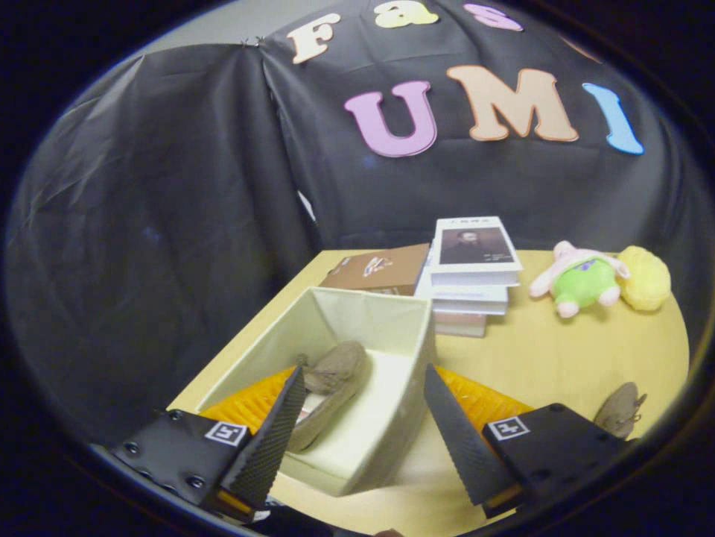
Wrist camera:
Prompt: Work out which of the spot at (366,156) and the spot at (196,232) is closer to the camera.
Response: the spot at (196,232)

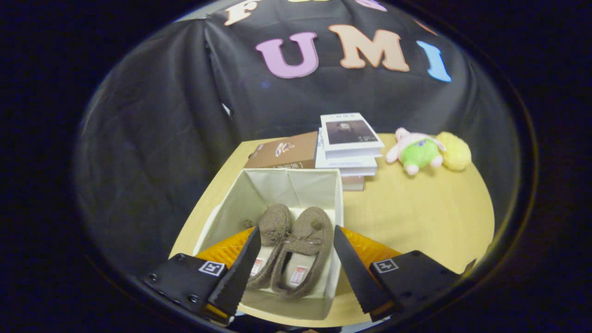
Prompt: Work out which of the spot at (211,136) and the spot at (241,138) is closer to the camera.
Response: the spot at (211,136)

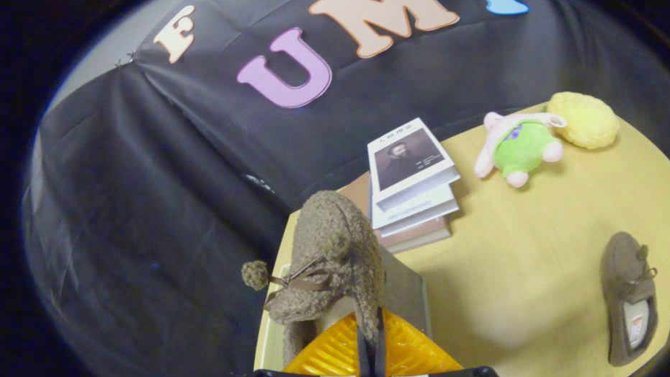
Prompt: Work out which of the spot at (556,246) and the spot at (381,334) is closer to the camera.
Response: the spot at (381,334)

